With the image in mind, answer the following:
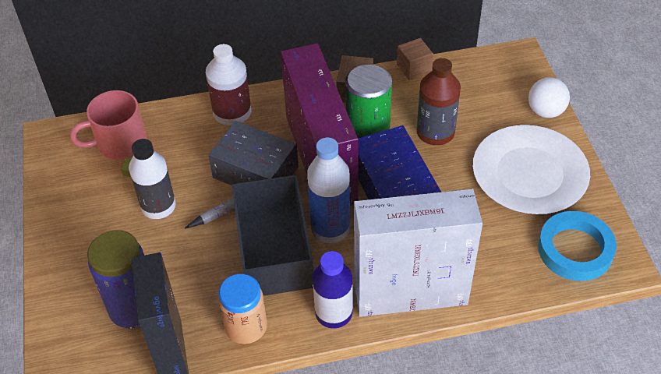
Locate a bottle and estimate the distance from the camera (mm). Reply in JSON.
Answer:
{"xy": [227, 86], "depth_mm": 1468}

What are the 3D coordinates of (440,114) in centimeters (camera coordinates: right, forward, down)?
(17.4, 144.2, -11.5)

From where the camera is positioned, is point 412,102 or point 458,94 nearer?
point 458,94

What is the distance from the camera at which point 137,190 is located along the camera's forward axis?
1.375 metres

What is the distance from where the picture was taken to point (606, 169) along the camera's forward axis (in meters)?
2.385

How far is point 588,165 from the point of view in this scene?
4.751 ft

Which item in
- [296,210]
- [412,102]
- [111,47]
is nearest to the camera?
[296,210]

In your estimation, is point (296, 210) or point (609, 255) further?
point (296, 210)

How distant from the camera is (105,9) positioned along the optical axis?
1.765m

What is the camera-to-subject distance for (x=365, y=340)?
1.279 m

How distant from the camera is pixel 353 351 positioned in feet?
4.198

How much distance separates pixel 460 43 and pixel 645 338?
78.9cm

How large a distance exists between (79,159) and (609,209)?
0.849m

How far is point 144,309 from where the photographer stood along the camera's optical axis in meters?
1.119

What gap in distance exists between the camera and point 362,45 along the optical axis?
1.980 metres

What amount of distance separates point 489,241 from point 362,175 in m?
0.221

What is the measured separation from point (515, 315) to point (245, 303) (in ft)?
1.274

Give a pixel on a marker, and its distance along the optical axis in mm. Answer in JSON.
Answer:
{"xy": [213, 213], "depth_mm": 1404}

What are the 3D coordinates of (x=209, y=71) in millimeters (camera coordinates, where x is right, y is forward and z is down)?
(-195, 1472, -186)
